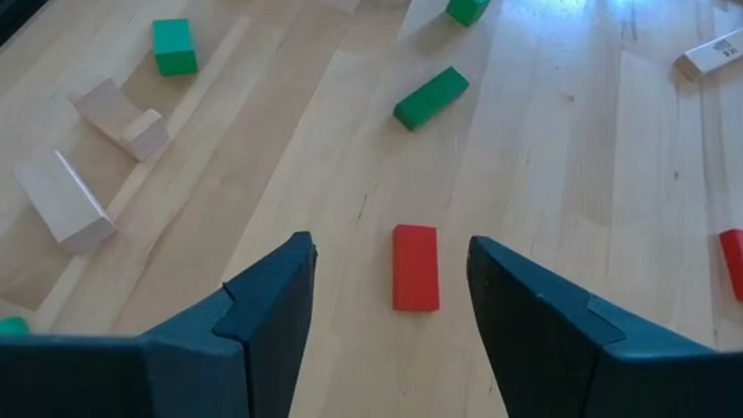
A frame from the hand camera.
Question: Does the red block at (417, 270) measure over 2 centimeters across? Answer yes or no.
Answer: yes

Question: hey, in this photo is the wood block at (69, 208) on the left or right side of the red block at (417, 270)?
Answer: left

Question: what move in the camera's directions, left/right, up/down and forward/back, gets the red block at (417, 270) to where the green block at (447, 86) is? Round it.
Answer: right: 4 centimeters / up: 15 centimeters / forward: 8 centimeters

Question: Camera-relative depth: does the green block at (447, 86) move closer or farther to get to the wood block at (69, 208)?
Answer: closer

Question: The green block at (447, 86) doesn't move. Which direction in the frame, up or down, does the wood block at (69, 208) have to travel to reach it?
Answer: up

